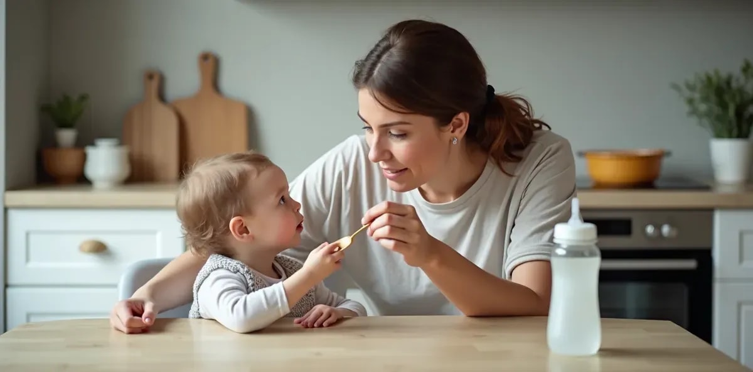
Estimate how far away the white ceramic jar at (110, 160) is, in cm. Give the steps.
Endpoints: (107, 138), (107, 188)
Real size ~ 17.4 cm
Size in pixels = 188 - 138 = 50 px
Focal length ~ 870 px
Depth = focal length * real size / size in pixels = 870 * 17.4 / 50 = 302.8 cm
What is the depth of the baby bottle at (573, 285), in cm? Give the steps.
Endpoints: (574, 197), (573, 355)
Real size ~ 21.3 cm
Size in pixels = sqrt((574 - 573)**2 + (355 - 197)**2) = 158 px
Depth = focal length * real size / size in pixels = 870 * 21.3 / 158 = 117.3 cm
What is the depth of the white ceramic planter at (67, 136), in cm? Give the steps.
Endpoints: (54, 134), (77, 134)
Real size ~ 8.2 cm
Size in pixels = 77 - 54 = 23 px
Depth = focal length * real size / size in pixels = 870 * 8.2 / 23 = 310.2 cm
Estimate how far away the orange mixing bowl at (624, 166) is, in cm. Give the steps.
Endpoints: (577, 154), (670, 153)
Real size ~ 30.8 cm
Size in pixels = sqrt((670 - 577)**2 + (154 - 153)**2) = 93 px
Depth = focal length * real size / size in pixels = 870 * 30.8 / 93 = 288.1 cm
